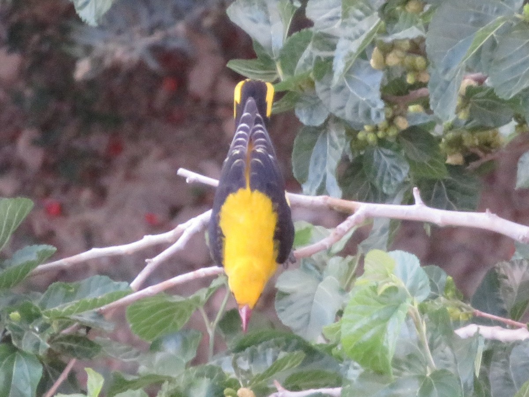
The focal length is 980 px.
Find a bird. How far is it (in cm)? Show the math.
Position in the image: (250, 201)
Opposite edges: (246, 331), (254, 81)
Size in pixels = √((254 - 246)² + (331 - 81)²) = 250 px
True size ≈ 20.5 cm
Distance from the camera = focal length × true size / size in pixels = 980 × 20.5 / 250 = 80.4 cm
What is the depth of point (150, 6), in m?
1.016
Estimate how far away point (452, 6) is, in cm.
58.4
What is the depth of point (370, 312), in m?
0.528
